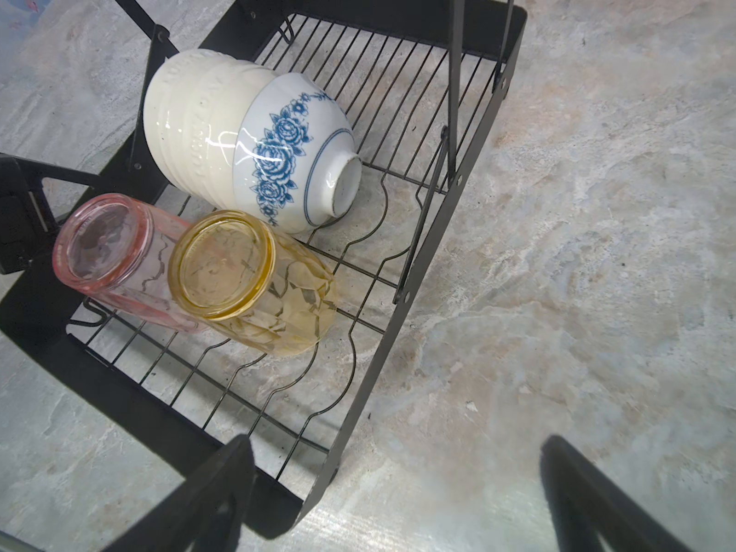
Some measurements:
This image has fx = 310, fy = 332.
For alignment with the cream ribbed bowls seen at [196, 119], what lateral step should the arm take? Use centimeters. 13.1 left
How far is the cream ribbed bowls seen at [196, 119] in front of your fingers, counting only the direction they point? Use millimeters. 168
